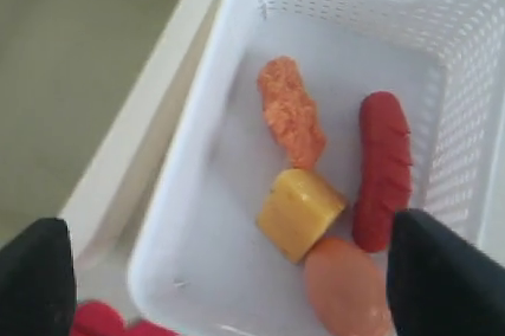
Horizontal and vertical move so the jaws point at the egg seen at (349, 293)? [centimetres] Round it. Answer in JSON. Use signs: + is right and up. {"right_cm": 7, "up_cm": -13}
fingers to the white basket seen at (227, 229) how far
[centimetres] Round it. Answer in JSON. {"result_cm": 23}
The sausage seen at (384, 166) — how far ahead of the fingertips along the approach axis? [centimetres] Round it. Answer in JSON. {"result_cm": 20}
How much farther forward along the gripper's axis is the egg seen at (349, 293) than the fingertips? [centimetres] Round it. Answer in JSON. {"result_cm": 15}
